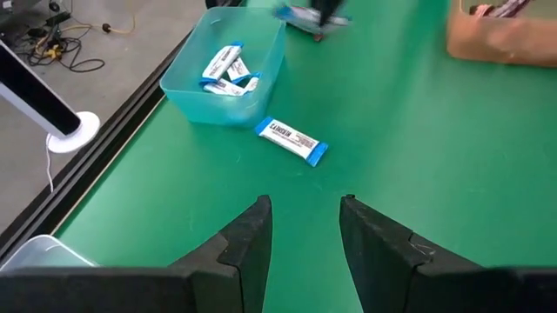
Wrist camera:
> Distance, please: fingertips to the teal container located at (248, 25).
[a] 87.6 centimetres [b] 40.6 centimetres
b
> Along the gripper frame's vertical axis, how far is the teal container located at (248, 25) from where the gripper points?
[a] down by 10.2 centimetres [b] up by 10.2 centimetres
b
